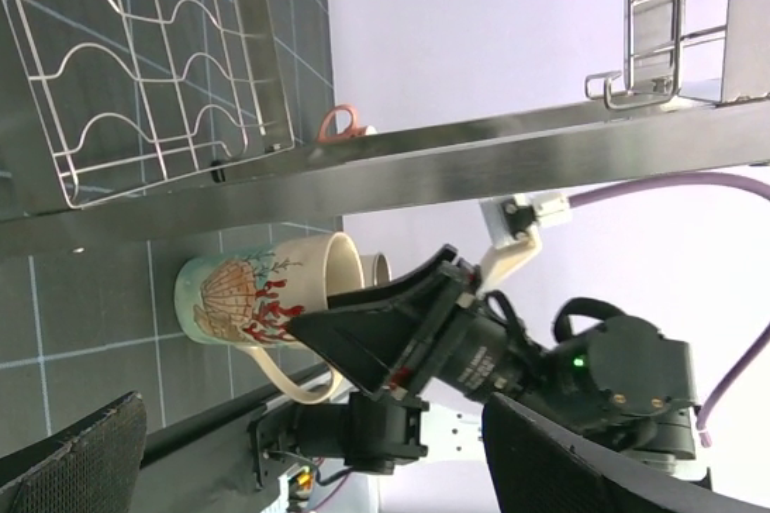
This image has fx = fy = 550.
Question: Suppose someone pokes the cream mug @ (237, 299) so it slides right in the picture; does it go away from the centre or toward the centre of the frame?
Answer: toward the centre

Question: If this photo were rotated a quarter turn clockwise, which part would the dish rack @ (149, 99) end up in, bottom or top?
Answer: top

